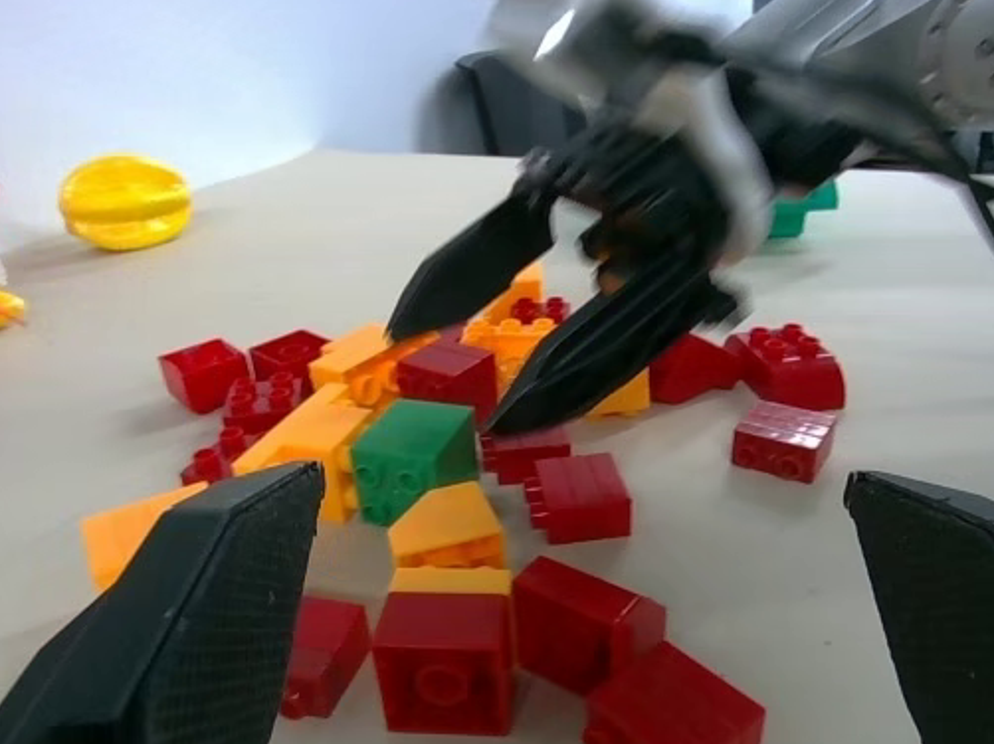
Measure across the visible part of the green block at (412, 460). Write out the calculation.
Actual size ≈ 4.4 cm
Edges: (355, 467), (475, 453)
Size in the image = √((475 - 355)² + (467 - 453)²) = 121 px
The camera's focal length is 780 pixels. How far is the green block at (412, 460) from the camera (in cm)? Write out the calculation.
Distance from the camera = focal length × actual size / size in the image = 780 × 4.4 / 121 = 28.4 cm
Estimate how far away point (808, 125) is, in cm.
23.7
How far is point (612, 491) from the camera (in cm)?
26.3
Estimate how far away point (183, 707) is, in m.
0.063
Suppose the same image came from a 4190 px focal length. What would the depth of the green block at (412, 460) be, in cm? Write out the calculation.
Distance from the camera = focal length × actual size / size in the image = 4190 × 4.4 / 121 = 152.4 cm
